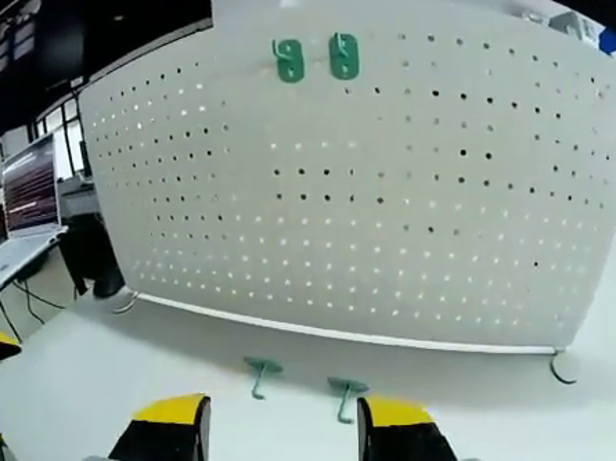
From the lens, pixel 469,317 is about 11.4 in away.
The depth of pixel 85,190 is 88.9 in.
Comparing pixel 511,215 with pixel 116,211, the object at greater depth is pixel 116,211.
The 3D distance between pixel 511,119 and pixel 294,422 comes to 13.8 in.
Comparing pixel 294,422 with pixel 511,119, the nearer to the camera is pixel 511,119.
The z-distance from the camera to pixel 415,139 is 9.5 in.
